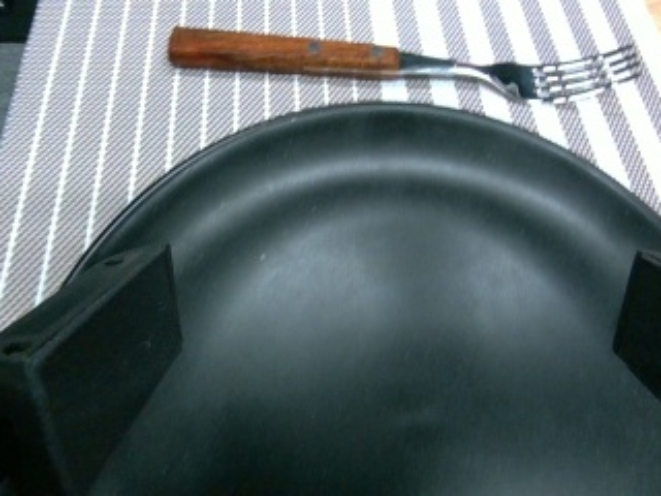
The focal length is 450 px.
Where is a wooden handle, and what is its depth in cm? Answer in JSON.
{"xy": [211, 48], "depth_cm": 19.0}
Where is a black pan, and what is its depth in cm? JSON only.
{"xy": [405, 244], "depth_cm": 16.0}
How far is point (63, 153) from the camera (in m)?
0.176
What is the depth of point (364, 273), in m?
0.155
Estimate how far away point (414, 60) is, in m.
0.200
